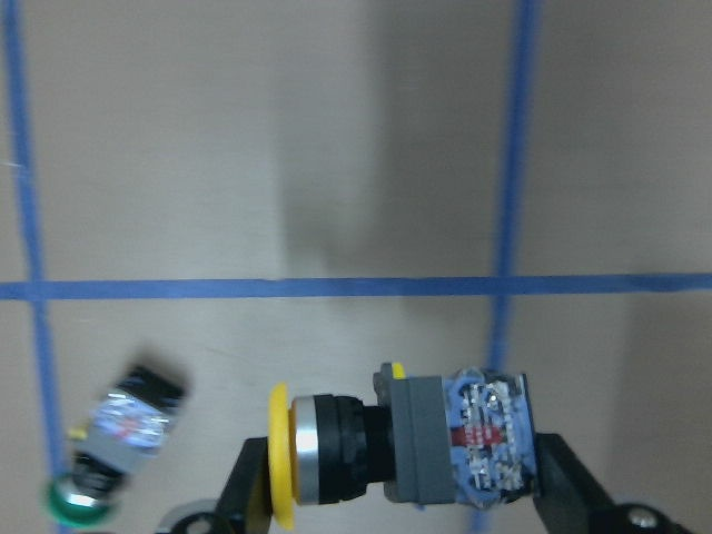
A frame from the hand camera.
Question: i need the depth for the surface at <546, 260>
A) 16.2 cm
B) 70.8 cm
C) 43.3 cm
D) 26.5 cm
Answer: D) 26.5 cm

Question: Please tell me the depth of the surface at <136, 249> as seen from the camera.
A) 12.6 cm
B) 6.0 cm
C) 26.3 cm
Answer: C) 26.3 cm

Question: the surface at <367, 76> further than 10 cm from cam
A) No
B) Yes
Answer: B) Yes

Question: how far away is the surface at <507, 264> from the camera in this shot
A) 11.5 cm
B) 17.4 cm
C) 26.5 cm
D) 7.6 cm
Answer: C) 26.5 cm

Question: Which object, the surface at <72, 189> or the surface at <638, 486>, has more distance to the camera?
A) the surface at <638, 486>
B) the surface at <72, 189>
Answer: A) the surface at <638, 486>

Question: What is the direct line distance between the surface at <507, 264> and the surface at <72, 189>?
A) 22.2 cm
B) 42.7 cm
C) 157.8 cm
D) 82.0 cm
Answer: A) 22.2 cm

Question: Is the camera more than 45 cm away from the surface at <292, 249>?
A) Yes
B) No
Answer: B) No

